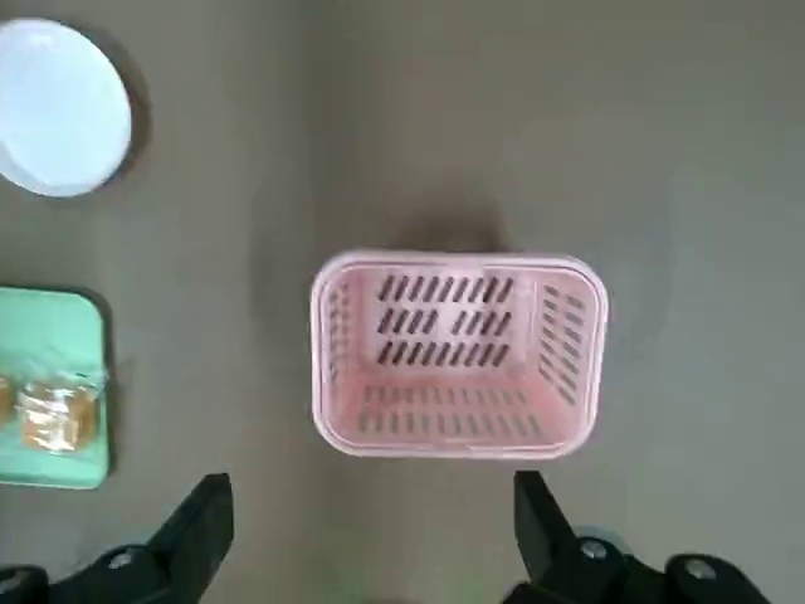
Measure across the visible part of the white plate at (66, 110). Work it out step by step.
Actual size ≈ 18.2 cm
Edge pixels: (65, 27), (65, 196)
Size in the image = 196 - 27 = 169 px
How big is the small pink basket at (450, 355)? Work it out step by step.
Actual size ≈ 27.3 cm
Edge pixels: (312, 352), (600, 358)
Size in the image = √((600 - 312)² + (358 - 352)²) = 288 px
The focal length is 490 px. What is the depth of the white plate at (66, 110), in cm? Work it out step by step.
Distance from the camera = focal length × actual size / size in the image = 490 × 18.2 / 169 = 52.8 cm
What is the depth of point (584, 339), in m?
0.475
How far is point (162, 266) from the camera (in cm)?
59.5
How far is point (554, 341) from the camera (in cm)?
55.1
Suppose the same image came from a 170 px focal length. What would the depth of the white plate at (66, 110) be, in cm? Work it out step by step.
Distance from the camera = focal length × actual size / size in the image = 170 × 18.2 / 169 = 18.3 cm
